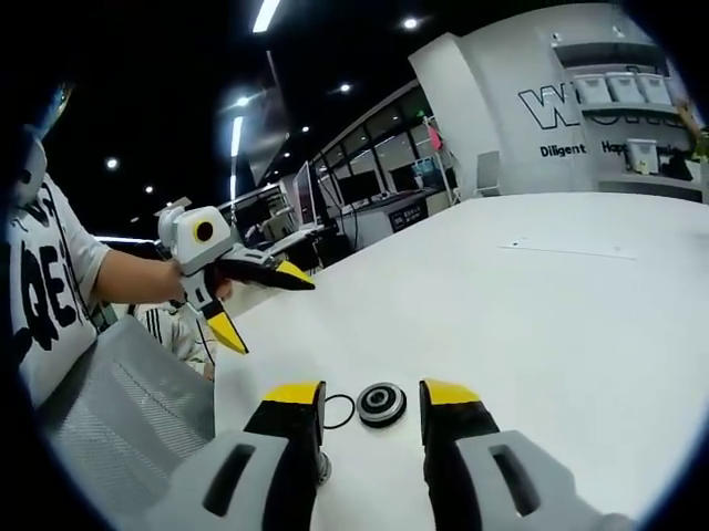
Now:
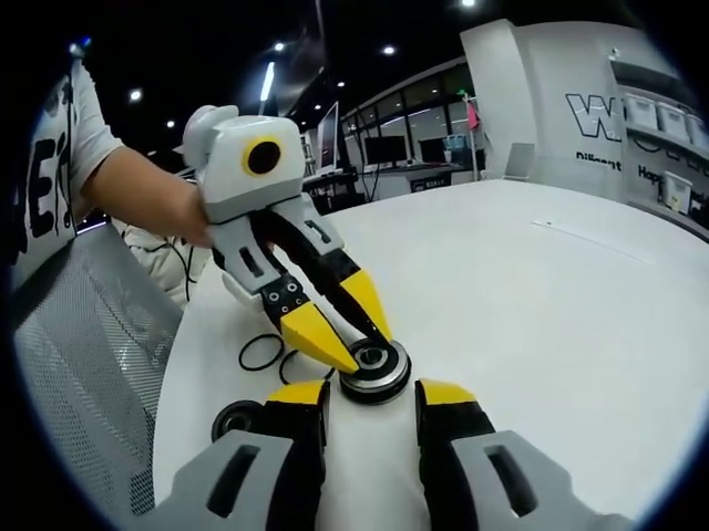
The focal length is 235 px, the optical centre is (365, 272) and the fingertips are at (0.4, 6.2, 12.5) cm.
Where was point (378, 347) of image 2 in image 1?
[381, 390]
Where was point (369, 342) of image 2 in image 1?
[374, 387]
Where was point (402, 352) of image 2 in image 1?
[399, 391]
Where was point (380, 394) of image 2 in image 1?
[387, 421]
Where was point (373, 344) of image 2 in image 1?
[378, 388]
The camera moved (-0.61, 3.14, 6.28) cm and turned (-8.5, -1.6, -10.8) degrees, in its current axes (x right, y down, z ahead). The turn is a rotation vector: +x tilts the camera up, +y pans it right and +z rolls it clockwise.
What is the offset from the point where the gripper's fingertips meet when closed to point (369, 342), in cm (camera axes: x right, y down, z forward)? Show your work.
In image 1: (374, 387)
Lens distortion: small
Corrected for the turn = (374, 387) rotated by (8.5, 1.6, 10.8) degrees = (363, 347)
Shift in x = 363 - 369 = -6 px, too small to triangulate
Estimated depth ~ 14.5 cm
Right of the camera = (x - centre x) * depth / focal length = (369 - 365) * 14.5 / 235 = 0.2 cm
Down from the camera = (y - centre y) * depth / focal length = (342 - 272) * 14.5 / 235 = 4.3 cm
From the fingertips = (right, down, depth) - fingertips = (0.2, 4.3, 14.5) - (0.4, 6.2, 12.5) = (-0.2, -1.9, 2.0) cm
Between the fingers? no
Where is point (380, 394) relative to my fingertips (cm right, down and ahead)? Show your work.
In image 1: (387, 421)
Lens distortion: too large to triangulate
Estimated depth ~ 11.9 cm
Right of the camera ~ 0.9 cm
Down from the camera ~ 6.8 cm
From the fingertips = (right, down, depth) - fingertips = (0.9, 6.8, 11.9) - (0.4, 6.2, 12.5) = (0.5, 0.6, -0.6) cm
Between the fingers? yes
